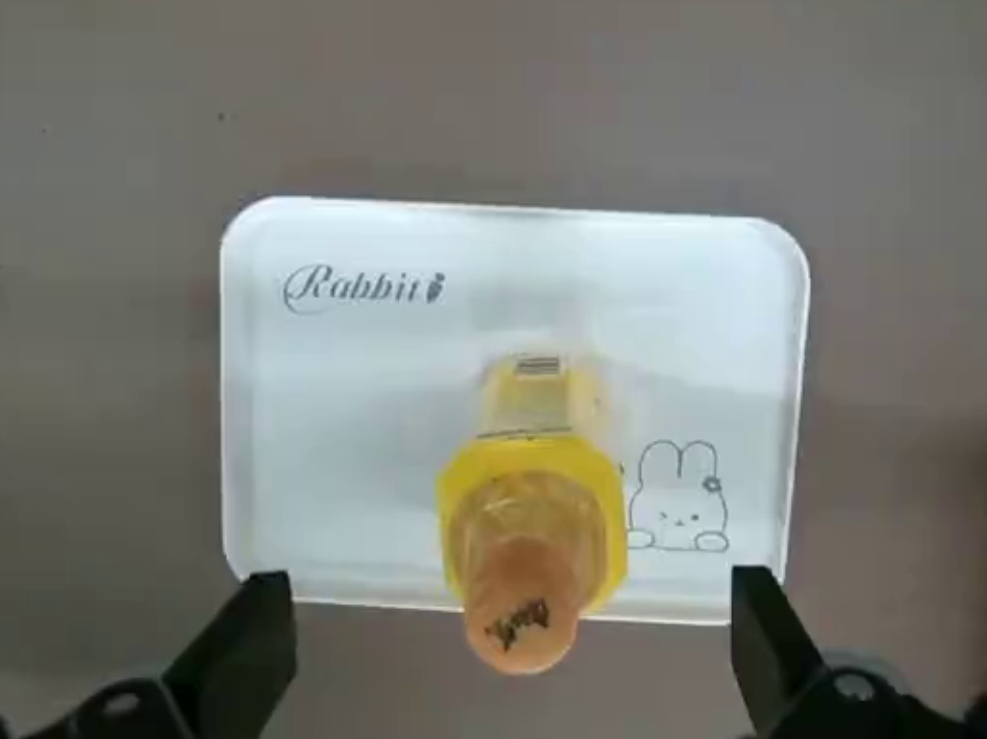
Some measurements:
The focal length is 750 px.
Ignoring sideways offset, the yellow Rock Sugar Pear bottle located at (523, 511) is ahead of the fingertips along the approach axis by 5.6 centimetres.
